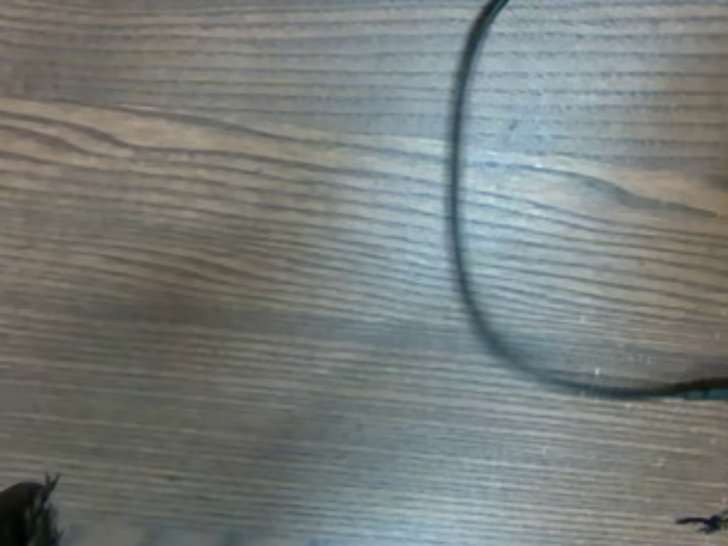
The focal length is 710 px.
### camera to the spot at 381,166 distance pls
approx. 27.9 cm

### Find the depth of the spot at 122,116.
approx. 27.5 cm

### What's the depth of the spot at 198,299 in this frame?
approx. 28.0 cm

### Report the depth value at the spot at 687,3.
approx. 27.8 cm

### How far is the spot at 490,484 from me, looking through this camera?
approx. 28.8 cm

